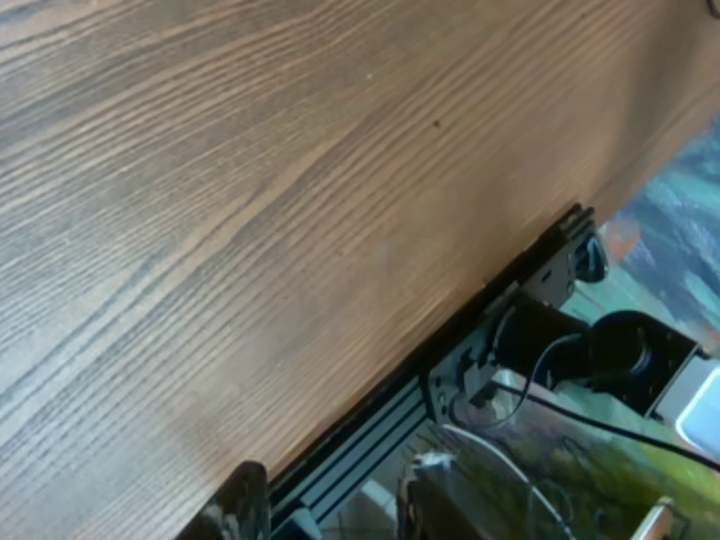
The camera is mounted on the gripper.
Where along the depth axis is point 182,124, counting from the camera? Approximately 11.8in.
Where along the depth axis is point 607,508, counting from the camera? Approximately 61.0in.
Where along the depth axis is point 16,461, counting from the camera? Approximately 11.8in.
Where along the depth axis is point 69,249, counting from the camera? Approximately 11.1in.
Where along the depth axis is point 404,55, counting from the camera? Approximately 15.1in.
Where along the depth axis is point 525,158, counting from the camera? Approximately 20.3in.
